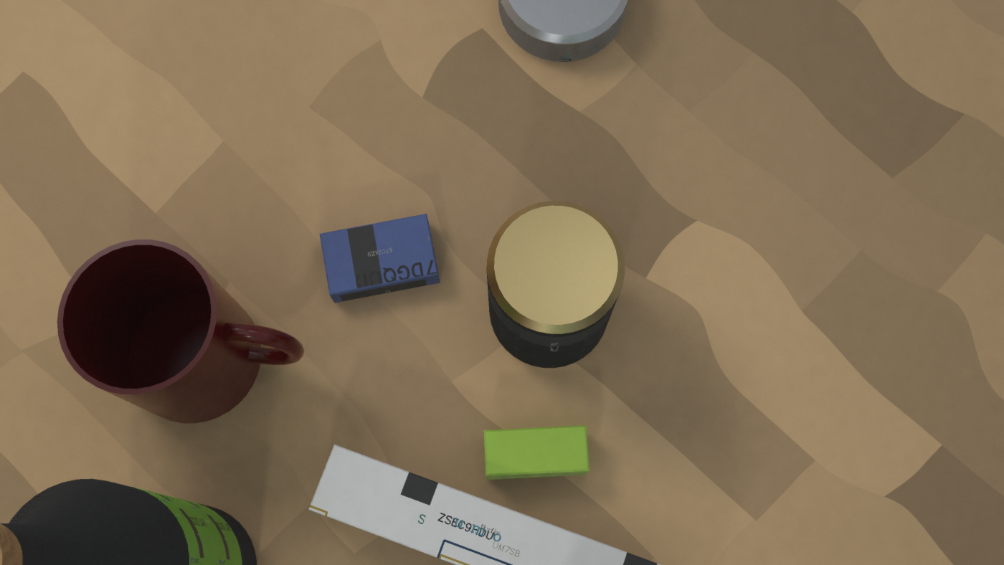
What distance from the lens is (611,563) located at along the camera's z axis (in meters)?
0.637

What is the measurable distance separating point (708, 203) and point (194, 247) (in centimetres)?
32.9

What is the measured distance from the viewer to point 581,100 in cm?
75.4

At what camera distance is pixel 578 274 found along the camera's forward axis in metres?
0.611

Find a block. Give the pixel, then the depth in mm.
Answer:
(536,452), 669 mm

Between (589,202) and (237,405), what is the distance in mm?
254

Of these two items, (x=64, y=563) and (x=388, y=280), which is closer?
(x=64, y=563)

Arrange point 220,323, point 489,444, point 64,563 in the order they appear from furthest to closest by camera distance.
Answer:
point 489,444 > point 220,323 > point 64,563

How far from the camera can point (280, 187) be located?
74.0 centimetres

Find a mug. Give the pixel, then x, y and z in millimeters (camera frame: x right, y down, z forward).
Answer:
[160,329], at (-211, 29, 713)

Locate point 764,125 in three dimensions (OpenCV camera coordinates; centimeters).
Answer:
(17.1, -10.3, 75.0)

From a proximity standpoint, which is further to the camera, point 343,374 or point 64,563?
point 343,374

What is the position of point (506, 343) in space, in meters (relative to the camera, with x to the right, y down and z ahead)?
(0.003, 0.036, 0.686)

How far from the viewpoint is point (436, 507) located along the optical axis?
2.115ft

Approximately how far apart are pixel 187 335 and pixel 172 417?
58 millimetres

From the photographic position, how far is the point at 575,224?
61.8 cm

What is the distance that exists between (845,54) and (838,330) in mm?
188

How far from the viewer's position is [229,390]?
2.204 ft

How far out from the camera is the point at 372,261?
0.704 m
